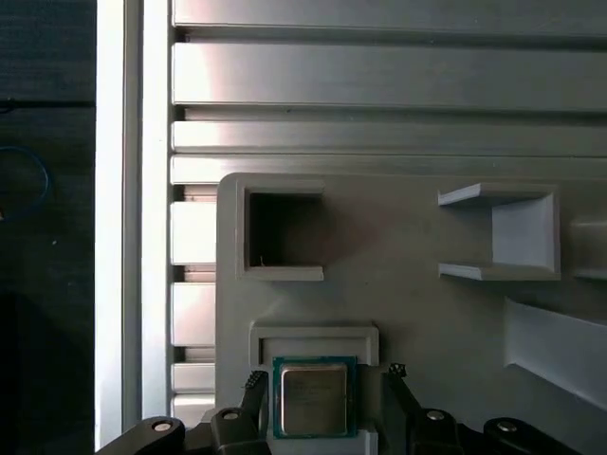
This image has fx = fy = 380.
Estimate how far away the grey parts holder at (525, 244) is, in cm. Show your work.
Physical size ≈ 3.8 cm
Edge pixels: (499, 183), (499, 280)
Apparent size = 280 − 183 = 97 px
Distance from the camera = focal length × physical size ÷ apparent size = 380 × 3.8 ÷ 97 = 14.9 cm
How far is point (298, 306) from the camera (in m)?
0.180
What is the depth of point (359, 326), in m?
0.173
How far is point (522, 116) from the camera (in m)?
0.197
